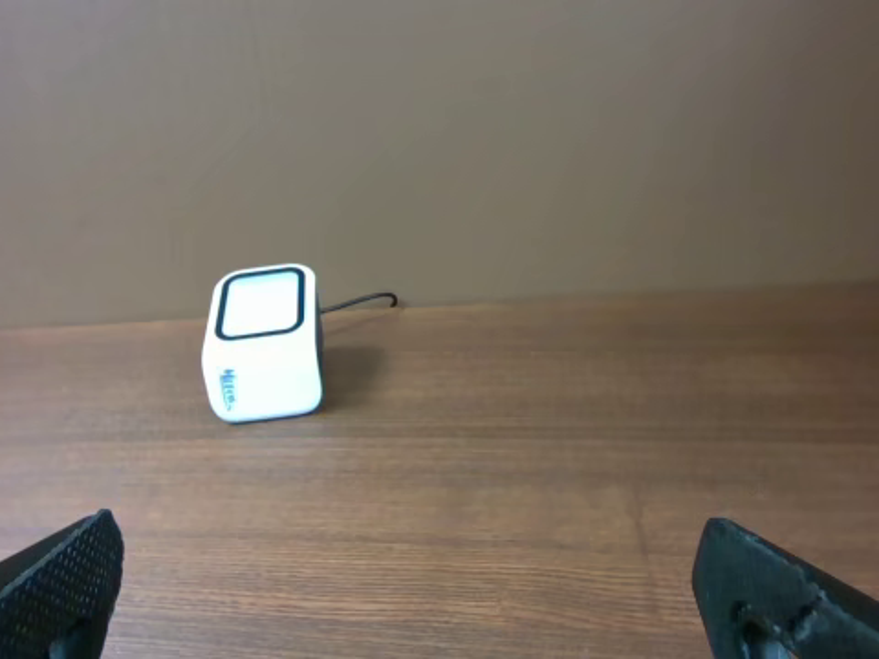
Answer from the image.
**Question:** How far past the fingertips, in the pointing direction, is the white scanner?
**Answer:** I'd say 33.5 centimetres.

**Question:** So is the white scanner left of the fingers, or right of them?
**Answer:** Left for the white scanner.

